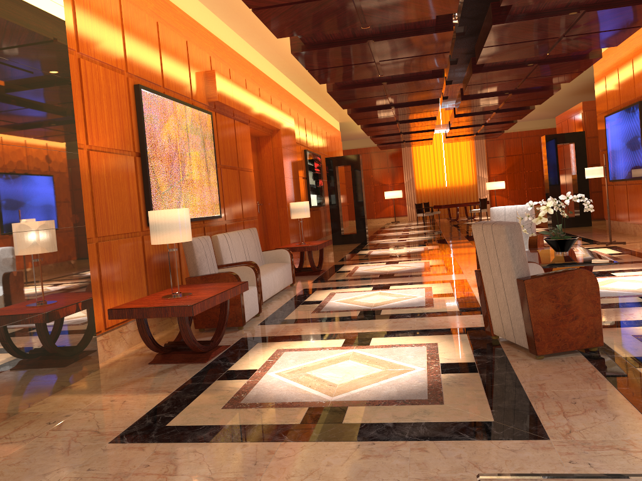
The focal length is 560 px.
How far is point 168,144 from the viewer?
20.3ft

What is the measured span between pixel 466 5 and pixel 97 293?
718 centimetres

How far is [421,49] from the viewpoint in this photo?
26.0ft

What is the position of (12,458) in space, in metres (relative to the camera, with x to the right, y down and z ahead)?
(-1.64, 1.28, 2.96)

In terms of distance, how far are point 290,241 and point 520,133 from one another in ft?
59.9

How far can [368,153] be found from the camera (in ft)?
88.8

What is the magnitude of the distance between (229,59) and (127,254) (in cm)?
452

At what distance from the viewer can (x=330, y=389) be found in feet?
11.8

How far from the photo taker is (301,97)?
46.9ft

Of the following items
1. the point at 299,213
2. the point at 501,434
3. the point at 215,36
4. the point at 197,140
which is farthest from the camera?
the point at 299,213

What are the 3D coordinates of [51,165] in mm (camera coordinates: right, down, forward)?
(-2040, -404, 4209)

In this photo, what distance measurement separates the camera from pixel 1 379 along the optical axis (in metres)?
3.55

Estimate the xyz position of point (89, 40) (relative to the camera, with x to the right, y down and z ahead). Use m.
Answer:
(-2.06, -1.58, 4.94)

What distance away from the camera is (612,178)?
12064 mm

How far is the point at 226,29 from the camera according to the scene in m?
8.80

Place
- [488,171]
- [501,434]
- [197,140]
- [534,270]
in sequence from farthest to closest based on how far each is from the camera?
[488,171]
[197,140]
[534,270]
[501,434]

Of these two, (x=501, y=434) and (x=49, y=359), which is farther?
(x=49, y=359)

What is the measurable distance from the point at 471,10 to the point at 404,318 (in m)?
5.98

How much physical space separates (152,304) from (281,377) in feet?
4.04

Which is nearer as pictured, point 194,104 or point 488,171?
point 194,104

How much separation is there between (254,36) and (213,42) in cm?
162

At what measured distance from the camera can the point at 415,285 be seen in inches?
295

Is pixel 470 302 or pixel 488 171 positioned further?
pixel 488 171
